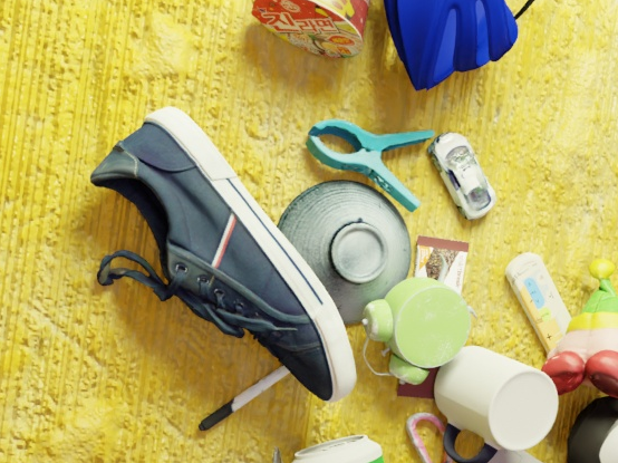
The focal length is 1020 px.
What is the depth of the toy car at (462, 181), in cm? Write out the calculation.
Edge pixels: (441, 134), (484, 216)
Actual size parallel to the image plane ~ 9.0 cm
Size in pixels = sqrt((484 - 441)**2 + (216 - 134)**2) = 93 px
Distance from the camera = focal length * actual size / size in pixels = 1020 * 9.0 / 93 = 98.7 cm
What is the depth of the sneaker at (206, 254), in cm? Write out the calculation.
Edge pixels: (126, 137), (333, 402)
Actual size parallel to the image plane ~ 28.8 cm
Size in pixels = sqrt((333 - 126)**2 + (402 - 137)**2) = 336 px
Distance from the camera = focal length * actual size / size in pixels = 1020 * 28.8 / 336 = 87.4 cm
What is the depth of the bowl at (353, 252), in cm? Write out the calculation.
Edge pixels: (307, 188), (383, 298)
Actual size parallel to the image plane ~ 12.2 cm
Size in pixels = sqrt((383 - 307)**2 + (298 - 188)**2) = 134 px
Distance from the camera = focal length * actual size / size in pixels = 1020 * 12.2 / 134 = 92.9 cm
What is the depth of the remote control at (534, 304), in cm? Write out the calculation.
Edge pixels: (517, 255), (560, 338)
Actual size parallel to the image plane ~ 9.5 cm
Size in pixels = sqrt((560 - 517)**2 + (338 - 255)**2) = 93 px
Distance from the camera = focal length * actual size / size in pixels = 1020 * 9.5 / 93 = 104.2 cm
